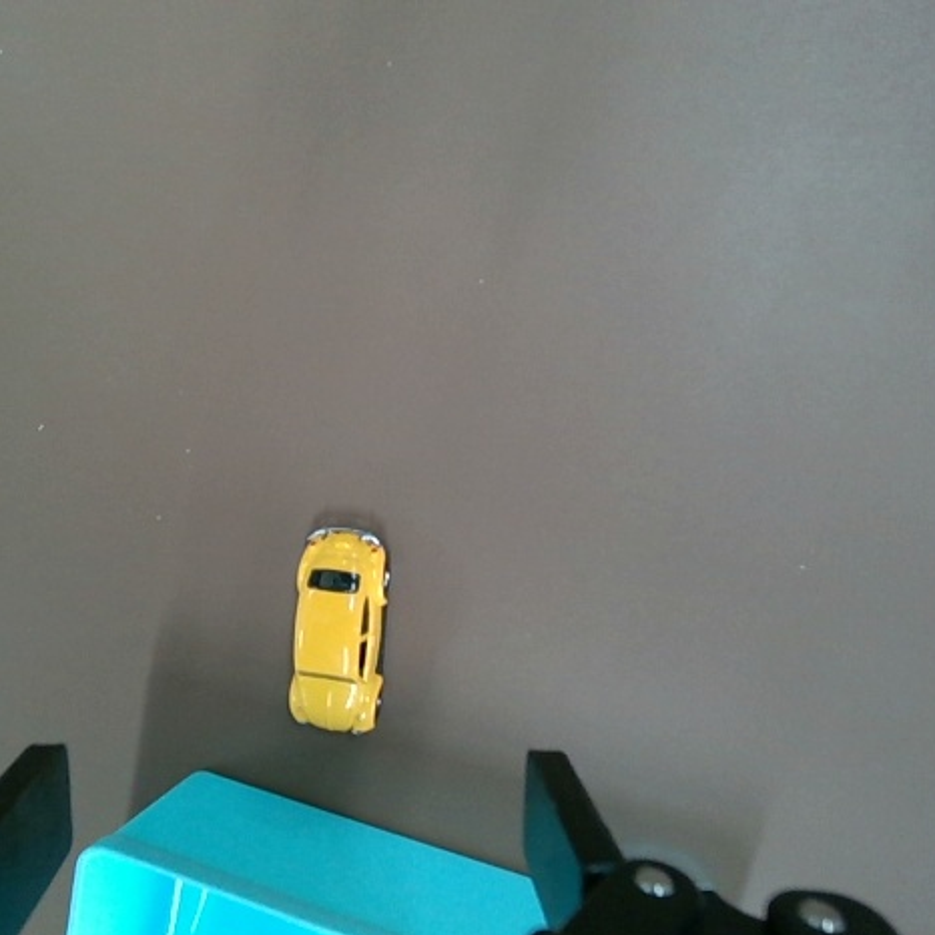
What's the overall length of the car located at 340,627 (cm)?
about 10.7 centimeters
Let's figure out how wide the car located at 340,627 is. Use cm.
about 4.7 centimeters
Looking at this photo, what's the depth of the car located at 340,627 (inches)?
about 15.2 inches
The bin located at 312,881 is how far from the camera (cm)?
about 35.7 centimeters
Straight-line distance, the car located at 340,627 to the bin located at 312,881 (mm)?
about 117 millimeters
